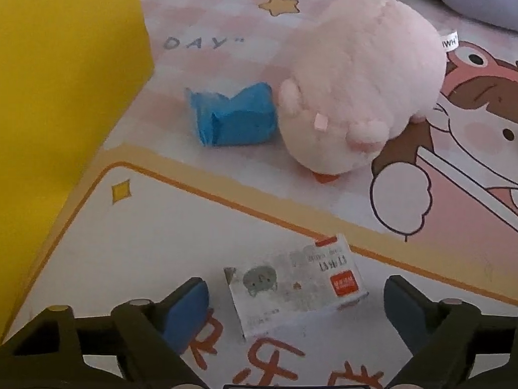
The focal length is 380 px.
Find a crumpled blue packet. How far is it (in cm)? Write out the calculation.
Pixel: (236, 116)
Endpoints: (231, 96), (237, 146)
Span in the image = √((237 − 231)² + (146 − 96)²) = 50 px
Actual span ≈ 2.7 cm
Distance = focal length × actual span / span in the image = 380 × 2.7 / 50 = 20.5 cm
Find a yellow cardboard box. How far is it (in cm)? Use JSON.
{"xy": [20, 97], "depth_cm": 12.8}
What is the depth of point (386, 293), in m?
0.14
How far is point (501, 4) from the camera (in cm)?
27.9
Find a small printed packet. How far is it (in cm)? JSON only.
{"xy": [297, 287], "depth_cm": 14.9}
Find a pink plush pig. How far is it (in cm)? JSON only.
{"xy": [362, 88], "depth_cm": 15.3}
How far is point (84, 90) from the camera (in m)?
0.17
